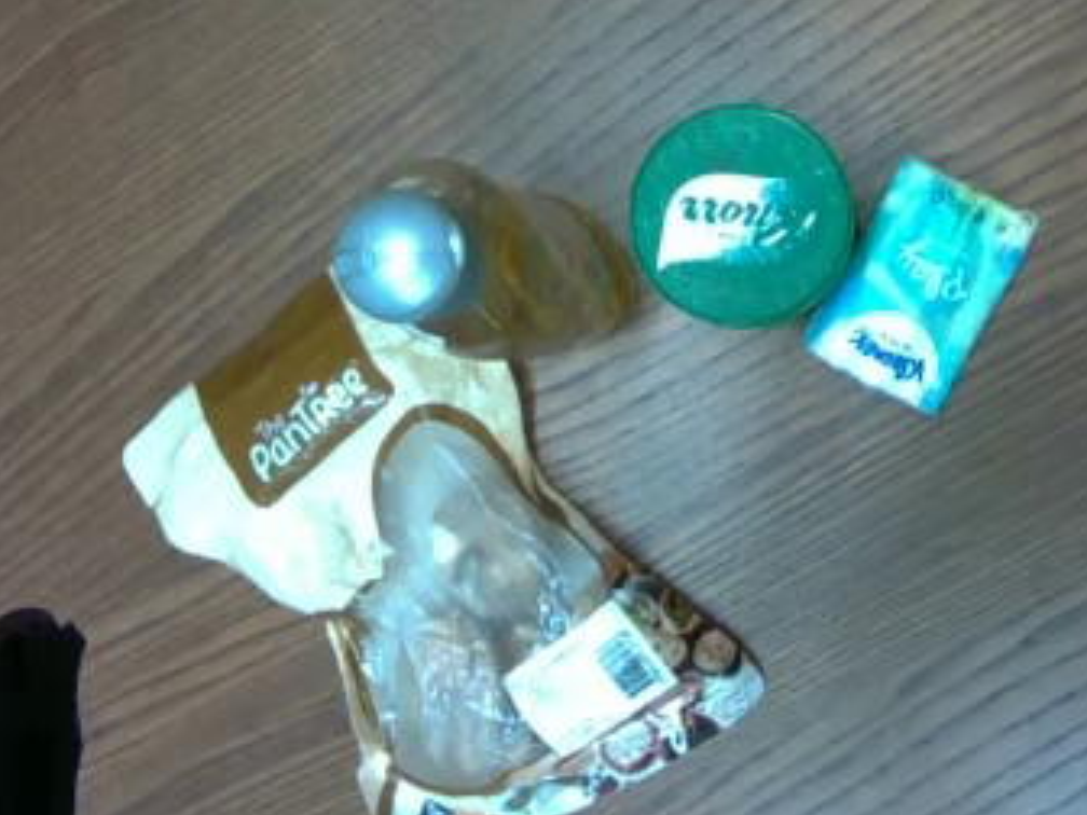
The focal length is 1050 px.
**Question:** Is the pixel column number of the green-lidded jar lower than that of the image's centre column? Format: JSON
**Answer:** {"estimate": "no"}

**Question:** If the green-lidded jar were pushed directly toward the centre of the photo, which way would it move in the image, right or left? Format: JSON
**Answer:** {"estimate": "left"}

